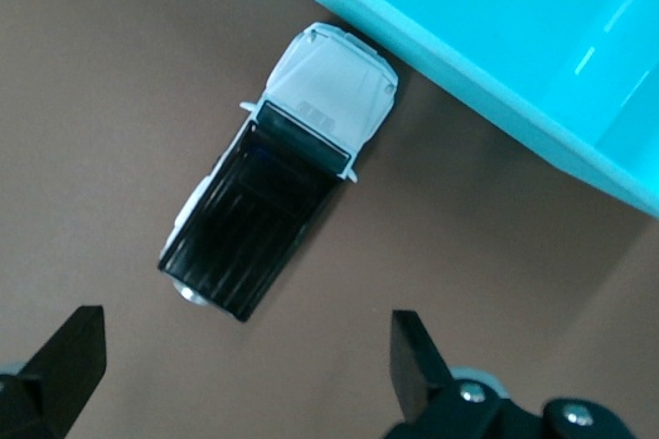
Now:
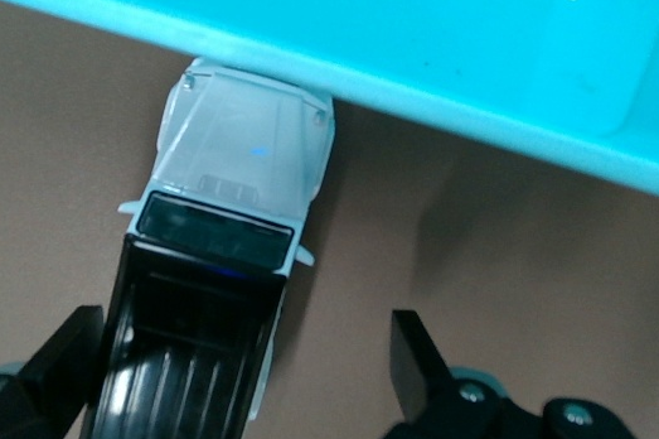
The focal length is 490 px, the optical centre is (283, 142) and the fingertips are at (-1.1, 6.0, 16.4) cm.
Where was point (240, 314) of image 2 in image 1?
[307, 194]
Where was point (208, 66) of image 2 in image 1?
[327, 30]
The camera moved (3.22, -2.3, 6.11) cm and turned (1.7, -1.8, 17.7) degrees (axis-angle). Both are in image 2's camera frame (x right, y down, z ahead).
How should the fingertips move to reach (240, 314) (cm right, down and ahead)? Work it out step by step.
Match in image 1: (307, 194)
Lens distortion: small
Without the rotation = (307, 194) rotated by (-1.7, 1.8, -17.7) degrees = (339, 196)
Parallax in y = 196 − 314 = -118 px
Pixels from centre = 196 − 142 = 54 px
Depth = (focal length × move down − pixels from centre × move ahead) ÷ parallax = (490 × (-2.3) − 54 × 6.11) ÷ (-118) = (-1127 − 329.94) ÷ (-118) = -1456.94 ÷ (-118) = 12.3 cm
Right of the camera = (x − centre x) × depth ÷ focal length = (240 − 283) × 12.3 ÷ 490 = -1.1 cm
Down from the camera = (y − centre y) × depth ÷ focal length = (314 − 142) × 12.3 ÷ 490 = 4.3 cm
From the fingertips = (right, down, depth) − fingertips = (-1.1, 4.3, 12.3) − (-1.1, 6.0, 16.4) = (0.0, -1.7, -4.1) cm
Between the fingers? no
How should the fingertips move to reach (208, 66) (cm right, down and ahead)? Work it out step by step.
Match in image 1: (327, 30)
Lens distortion: small
Without the rotation = (327, 30) rotated by (-1.7, 1.8, -17.7) degrees = (308, 34)
Parallax in x = 308 − 208 = 100 px
Pixels from centre = 308 − 283 = 25 px
Depth = (focal length × move right − pixels from centre × move ahead) ÷ parallax = (490 × 3.22 − 25 × 6.11) ÷ 100 = (1577.8 − 152.75) ÷ 100 = 1425.05 ÷ 100 = 14.3 cm
Right of the camera = (x − centre x) × depth ÷ focal length = (208 − 283) × 14.3 ÷ 490 = -2.2 cm
Down from the camera = (y − centre y) × depth ÷ focal length = (66 − 142) × 14.3 ÷ 490 = -2.2 cm
From the fingertips = (right, down, depth) − fingertips = (-2.2, -2.2, 14.3) − (-1.1, 6.0, 16.4) = (-1.1, -8.2, -2.1) cm
Between the fingers? no
